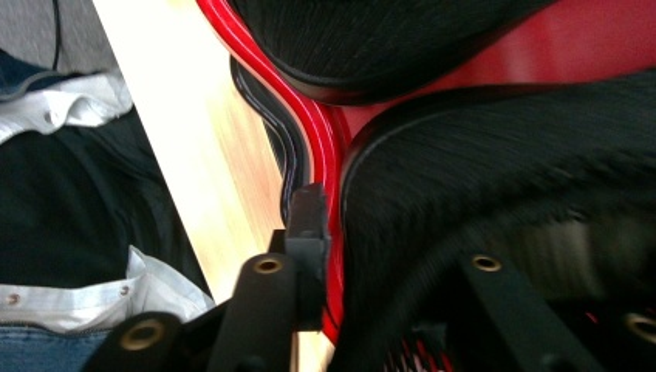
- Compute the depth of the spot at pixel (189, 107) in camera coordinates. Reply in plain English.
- From where the picture was taken, the spot at pixel (189, 107) is about 0.442 metres away.
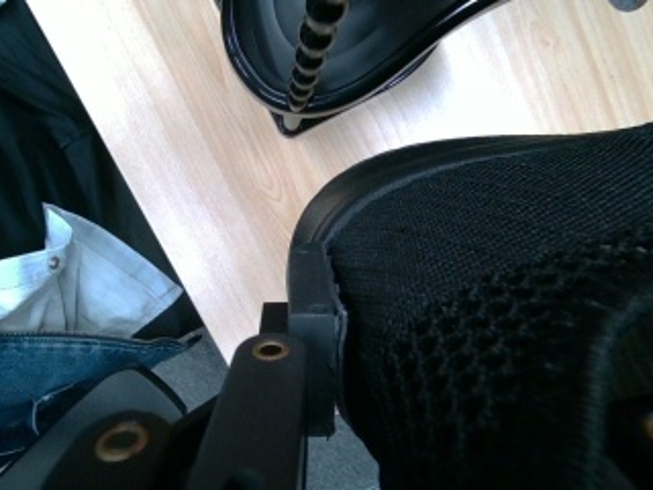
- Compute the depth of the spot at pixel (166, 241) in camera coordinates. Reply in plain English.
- From where the picture was taken, the spot at pixel (166, 241) is about 0.411 metres away.
